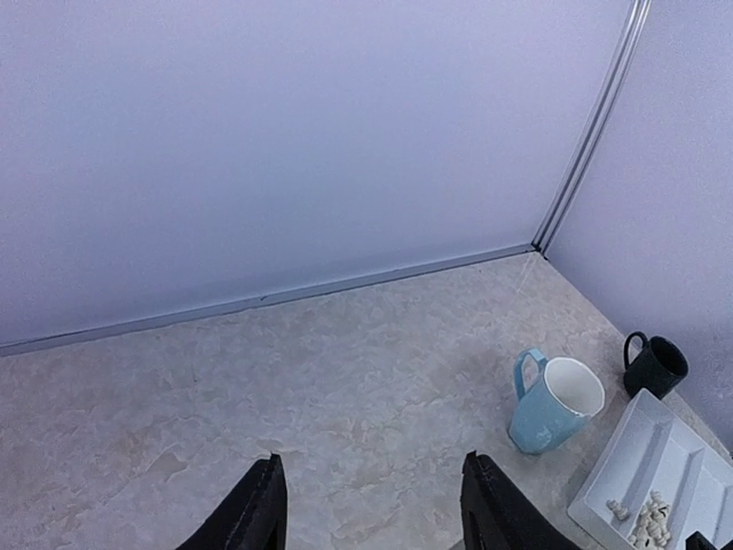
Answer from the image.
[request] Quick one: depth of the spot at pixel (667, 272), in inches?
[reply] 25.3in.
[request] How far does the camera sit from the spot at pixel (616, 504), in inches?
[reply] 15.1in.
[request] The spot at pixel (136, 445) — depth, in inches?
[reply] 13.8in.
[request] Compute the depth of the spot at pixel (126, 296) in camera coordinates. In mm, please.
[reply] 461mm.
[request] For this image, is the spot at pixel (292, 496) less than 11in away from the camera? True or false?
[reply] False.
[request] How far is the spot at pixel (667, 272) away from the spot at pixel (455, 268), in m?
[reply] 0.434m.
